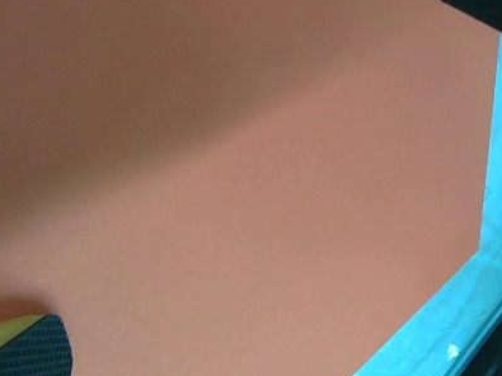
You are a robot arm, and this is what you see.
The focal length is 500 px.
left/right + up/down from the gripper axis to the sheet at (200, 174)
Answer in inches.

0.9 inches left / 0.8 inches up

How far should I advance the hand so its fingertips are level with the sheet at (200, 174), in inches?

roughly 1.1 inches

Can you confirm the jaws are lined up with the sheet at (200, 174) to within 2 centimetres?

no

